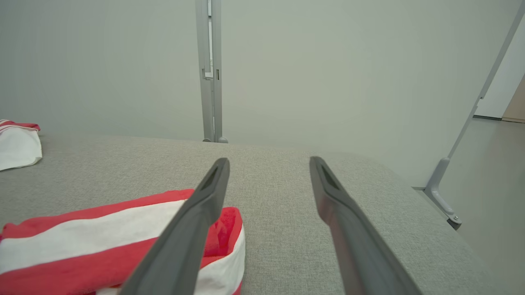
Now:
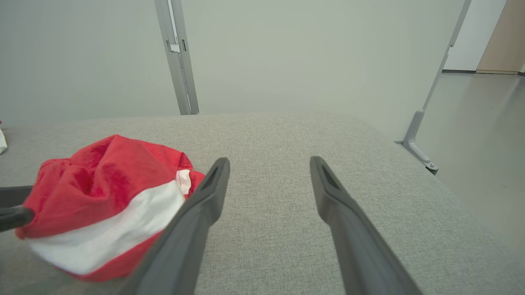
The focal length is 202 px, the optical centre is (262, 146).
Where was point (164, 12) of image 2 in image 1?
[204, 43]
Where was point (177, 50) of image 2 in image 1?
[210, 76]
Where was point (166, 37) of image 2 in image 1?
[202, 65]
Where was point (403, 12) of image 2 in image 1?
[434, 62]
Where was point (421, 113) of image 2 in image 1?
[446, 161]
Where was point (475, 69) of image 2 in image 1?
[500, 117]
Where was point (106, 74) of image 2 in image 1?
[141, 92]
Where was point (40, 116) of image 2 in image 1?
[73, 122]
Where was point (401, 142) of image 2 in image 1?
[422, 189]
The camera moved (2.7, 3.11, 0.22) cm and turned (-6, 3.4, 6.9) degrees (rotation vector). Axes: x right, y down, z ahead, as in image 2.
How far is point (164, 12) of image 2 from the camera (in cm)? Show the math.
Match in image 1: (204, 43)
Lens distortion: small
Without the rotation = (204, 43) rotated by (6, -3.4, -6.9) degrees = (172, 21)
Disparity in y = 21 − 12 = 9 px, too small to triangulate
Depth by eye ≈ 58.7 cm
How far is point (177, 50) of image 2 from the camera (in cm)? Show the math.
Match in image 1: (210, 76)
Lens distortion: small
Without the rotation = (210, 76) rotated by (6, -3.4, -6.9) degrees = (185, 58)
Disparity in x = 185 − 177 = 8 px, too small to triangulate
Depth by eye ≈ 63.9 cm
